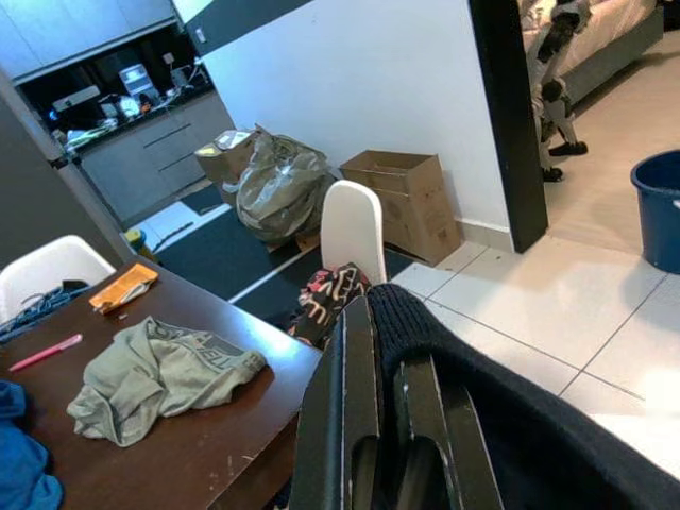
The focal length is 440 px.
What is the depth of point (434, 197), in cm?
162.6
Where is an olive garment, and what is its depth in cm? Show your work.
Pixel: (159, 372)
Edge pixels: (67, 414), (227, 342)
Size in the image = sqrt((227 - 67)**2 + (414 - 342)**2) = 175 px
Actual size ~ 20.7 cm
Depth = focal length * actual size / size in the image = 440 * 20.7 / 175 = 52.0 cm
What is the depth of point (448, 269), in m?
1.672
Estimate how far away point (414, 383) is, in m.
0.074
